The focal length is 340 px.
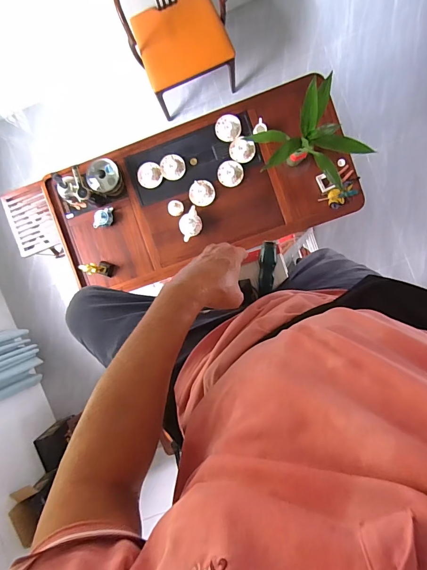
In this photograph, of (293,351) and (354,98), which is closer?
(293,351)

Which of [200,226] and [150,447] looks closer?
[150,447]

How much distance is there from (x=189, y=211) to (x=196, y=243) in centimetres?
16.4

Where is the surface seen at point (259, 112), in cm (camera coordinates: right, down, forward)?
(23.0, -86.4, 170.3)

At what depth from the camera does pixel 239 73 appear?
234.7cm

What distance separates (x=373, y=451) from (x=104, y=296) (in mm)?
523

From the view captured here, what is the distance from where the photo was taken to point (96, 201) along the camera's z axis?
1829mm

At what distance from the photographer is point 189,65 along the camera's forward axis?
2.027 meters

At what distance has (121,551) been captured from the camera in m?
0.236

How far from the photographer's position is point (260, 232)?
179.5 centimetres

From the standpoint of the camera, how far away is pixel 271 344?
0.343 metres

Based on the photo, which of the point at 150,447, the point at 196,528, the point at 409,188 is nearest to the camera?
the point at 196,528

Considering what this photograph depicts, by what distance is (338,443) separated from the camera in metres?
0.218

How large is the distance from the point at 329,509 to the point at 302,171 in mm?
1726

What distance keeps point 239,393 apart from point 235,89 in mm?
2499

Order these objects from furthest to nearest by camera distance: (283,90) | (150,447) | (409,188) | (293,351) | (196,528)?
(409,188) > (283,90) > (150,447) > (293,351) > (196,528)

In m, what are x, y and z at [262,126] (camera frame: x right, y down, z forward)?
(0.243, -0.783, 1.680)

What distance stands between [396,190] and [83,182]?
1.967 m

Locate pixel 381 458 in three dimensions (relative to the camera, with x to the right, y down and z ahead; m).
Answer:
(0.094, 0.097, 0.191)

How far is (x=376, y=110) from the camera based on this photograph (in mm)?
2276

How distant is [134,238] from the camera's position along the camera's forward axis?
1.844 meters

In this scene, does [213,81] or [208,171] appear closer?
[208,171]

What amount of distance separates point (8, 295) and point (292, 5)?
2798mm
